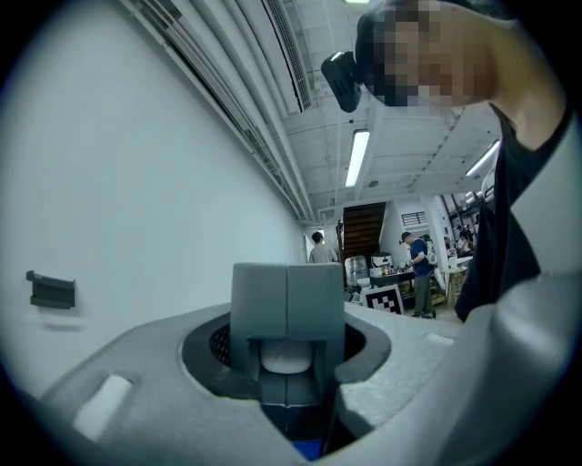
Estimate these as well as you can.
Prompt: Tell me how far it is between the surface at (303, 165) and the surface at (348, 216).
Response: Measured point to point, the surface at (303, 165) and the surface at (348, 216) are 215.0 centimetres apart.

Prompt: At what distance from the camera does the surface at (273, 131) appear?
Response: The surface at (273, 131) has a depth from the camera of 149.9 centimetres.

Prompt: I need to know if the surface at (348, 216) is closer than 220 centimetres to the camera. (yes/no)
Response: no

